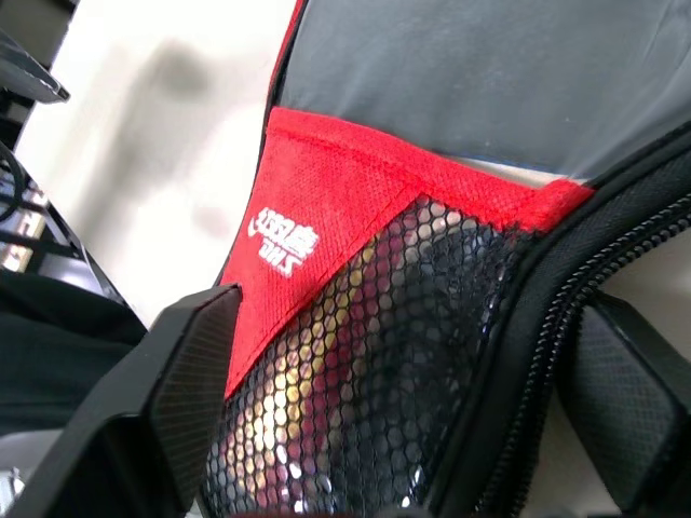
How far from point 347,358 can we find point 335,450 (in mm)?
22

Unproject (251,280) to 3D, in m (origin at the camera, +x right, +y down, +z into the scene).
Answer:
(-0.028, 0.007, 0.136)

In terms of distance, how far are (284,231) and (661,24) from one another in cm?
10.3

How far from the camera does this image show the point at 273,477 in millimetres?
106

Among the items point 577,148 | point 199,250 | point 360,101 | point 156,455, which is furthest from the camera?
point 199,250

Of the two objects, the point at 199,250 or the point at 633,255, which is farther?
the point at 199,250

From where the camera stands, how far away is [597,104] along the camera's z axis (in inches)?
3.62

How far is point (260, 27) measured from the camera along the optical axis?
0.714 feet

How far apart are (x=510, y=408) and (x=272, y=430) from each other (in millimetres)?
62

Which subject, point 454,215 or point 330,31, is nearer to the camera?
point 454,215

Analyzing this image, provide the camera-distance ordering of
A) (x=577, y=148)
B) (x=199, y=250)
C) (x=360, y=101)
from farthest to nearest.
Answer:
(x=199, y=250), (x=360, y=101), (x=577, y=148)

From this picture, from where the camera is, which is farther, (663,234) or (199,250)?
(199,250)

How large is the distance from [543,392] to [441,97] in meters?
0.081

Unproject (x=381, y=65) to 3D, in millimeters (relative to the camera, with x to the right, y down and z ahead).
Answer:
(13, -63, 138)

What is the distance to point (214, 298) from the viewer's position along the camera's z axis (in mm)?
87

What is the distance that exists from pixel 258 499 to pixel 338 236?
71 millimetres

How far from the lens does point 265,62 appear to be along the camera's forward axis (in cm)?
20.8

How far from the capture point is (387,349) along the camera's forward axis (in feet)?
0.312

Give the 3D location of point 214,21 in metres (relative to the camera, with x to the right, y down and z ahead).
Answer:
(-0.075, -0.141, 0.250)

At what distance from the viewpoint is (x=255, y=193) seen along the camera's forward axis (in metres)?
0.151

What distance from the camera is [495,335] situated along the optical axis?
0.265 feet

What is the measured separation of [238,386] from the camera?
121mm

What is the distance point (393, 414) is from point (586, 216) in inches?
2.16
